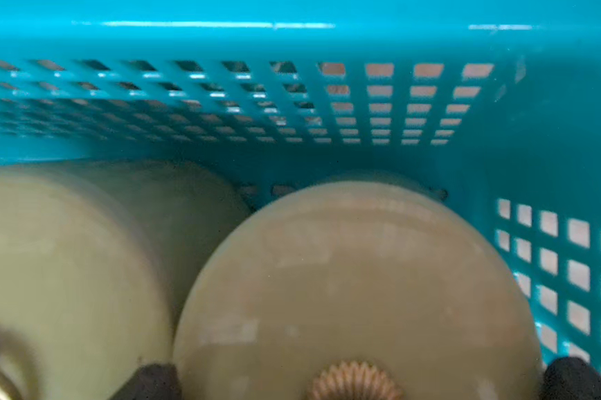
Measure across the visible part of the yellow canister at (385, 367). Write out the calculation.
Real size ≈ 7.6 cm
Edges: (176, 367), (543, 367)
Apparent size = 543 - 176 = 367 px
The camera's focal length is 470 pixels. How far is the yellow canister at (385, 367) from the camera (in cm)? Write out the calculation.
Distance = focal length × real size / apparent size = 470 × 7.6 / 367 = 9.7 cm
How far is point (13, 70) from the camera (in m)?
0.110
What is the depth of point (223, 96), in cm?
12.5
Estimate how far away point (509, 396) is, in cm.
9.3
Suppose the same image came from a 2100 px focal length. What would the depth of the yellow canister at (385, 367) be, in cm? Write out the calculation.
Distance = focal length × real size / apparent size = 2100 × 7.6 / 367 = 43.5 cm
